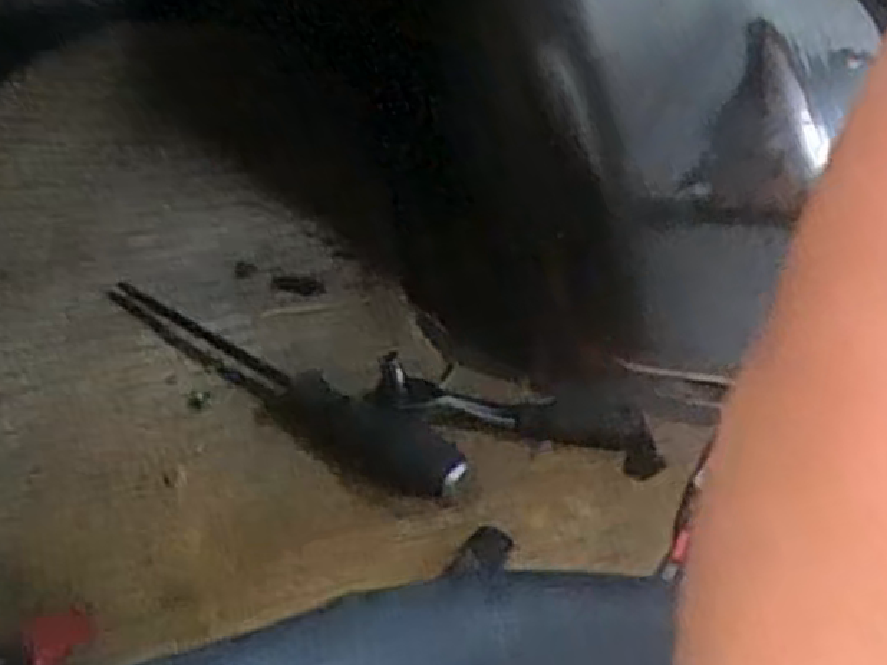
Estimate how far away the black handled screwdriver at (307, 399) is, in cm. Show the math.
Opposite edges: (114, 296), (465, 457)
Physical size across the line of sight ~ 22.4 cm
Apparent size = sqrt((465 - 114)**2 + (457 - 296)**2) = 386 px
Focal length ~ 1040 px
Depth = focal length * physical size / apparent size = 1040 * 22.4 / 386 = 60.4 cm
